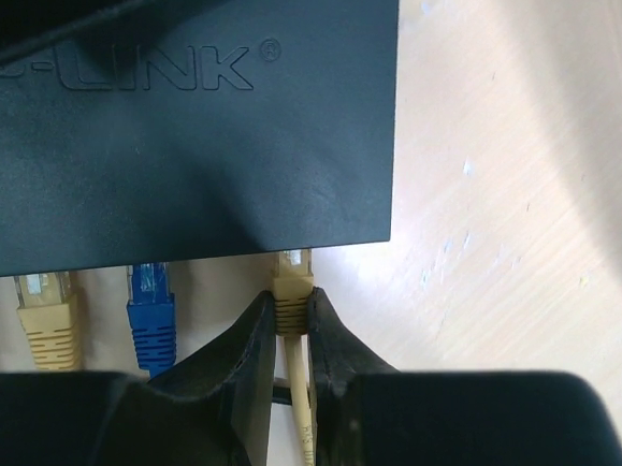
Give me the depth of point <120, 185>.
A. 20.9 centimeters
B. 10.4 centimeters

B. 10.4 centimeters

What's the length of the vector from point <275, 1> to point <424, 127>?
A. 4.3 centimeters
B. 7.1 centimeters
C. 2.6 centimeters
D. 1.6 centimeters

B. 7.1 centimeters

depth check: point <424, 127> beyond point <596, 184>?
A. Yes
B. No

B. No

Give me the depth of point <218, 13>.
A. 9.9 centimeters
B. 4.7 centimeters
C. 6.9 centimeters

A. 9.9 centimeters

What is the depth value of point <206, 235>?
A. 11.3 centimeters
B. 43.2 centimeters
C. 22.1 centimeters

A. 11.3 centimeters

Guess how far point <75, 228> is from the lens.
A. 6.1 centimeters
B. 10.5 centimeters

B. 10.5 centimeters

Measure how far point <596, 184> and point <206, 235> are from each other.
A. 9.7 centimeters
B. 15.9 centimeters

B. 15.9 centimeters

